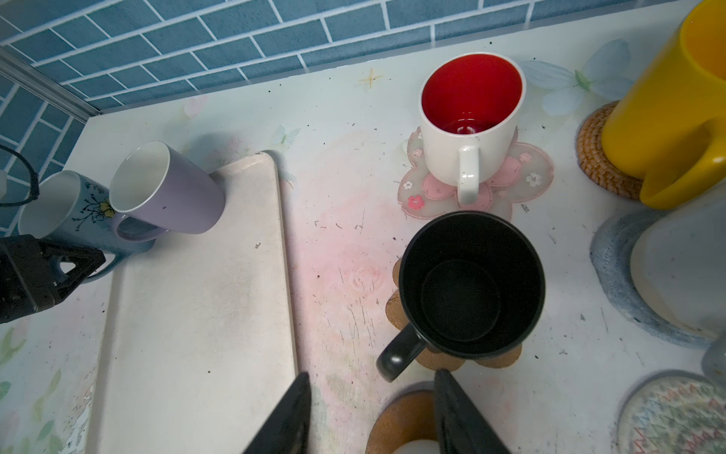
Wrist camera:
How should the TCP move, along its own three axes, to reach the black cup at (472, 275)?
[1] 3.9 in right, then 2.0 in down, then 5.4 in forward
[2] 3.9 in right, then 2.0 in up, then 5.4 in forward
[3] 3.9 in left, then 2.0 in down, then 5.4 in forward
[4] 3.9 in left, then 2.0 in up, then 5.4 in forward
1

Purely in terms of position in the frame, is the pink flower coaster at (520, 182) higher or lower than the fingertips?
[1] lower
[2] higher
2

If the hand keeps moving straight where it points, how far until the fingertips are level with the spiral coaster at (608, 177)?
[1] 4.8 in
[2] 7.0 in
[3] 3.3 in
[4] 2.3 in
2

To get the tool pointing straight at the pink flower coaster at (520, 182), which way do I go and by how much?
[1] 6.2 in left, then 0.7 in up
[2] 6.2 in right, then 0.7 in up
2

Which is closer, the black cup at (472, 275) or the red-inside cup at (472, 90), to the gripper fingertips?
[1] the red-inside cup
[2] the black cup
2

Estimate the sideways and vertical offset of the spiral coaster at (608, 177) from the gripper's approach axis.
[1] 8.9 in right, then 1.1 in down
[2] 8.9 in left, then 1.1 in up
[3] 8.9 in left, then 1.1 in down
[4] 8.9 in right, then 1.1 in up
4

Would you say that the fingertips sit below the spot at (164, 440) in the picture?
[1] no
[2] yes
1

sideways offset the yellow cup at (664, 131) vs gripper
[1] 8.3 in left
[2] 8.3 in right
2

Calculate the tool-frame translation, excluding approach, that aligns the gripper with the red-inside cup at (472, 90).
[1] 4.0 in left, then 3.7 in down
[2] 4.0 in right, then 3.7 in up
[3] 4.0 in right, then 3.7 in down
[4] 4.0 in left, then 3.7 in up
2

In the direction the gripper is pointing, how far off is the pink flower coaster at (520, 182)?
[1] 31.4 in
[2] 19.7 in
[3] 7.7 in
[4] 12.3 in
3

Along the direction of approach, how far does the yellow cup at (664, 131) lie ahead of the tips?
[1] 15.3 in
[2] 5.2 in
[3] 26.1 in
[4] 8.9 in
2

